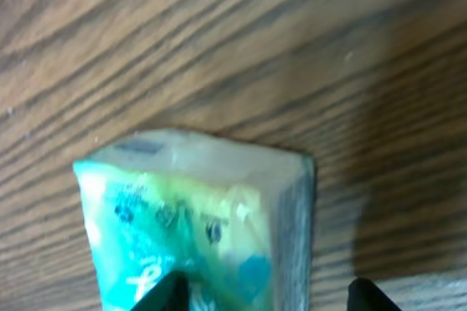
The teal packet has a depth from the camera of 82 millimetres.
In its own frame, the gripper should go toward the teal packet by 16 millimetres left and 28 millimetres up.
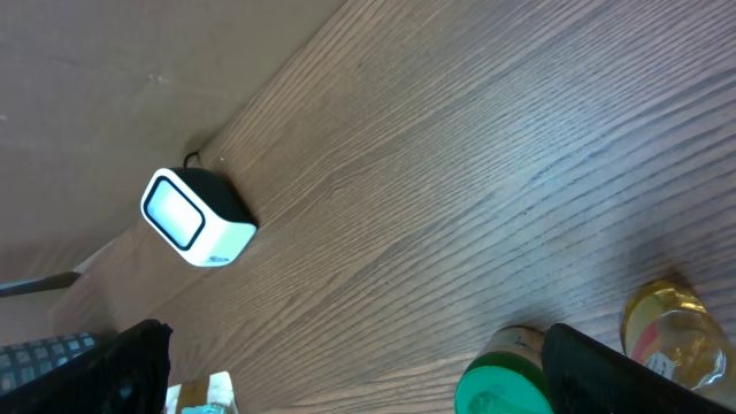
The green-lidded jar has a depth from the camera of 243 millimetres.
In its own frame, the gripper should go toward the green-lidded jar by 90 millimetres right and 140 millimetres down.
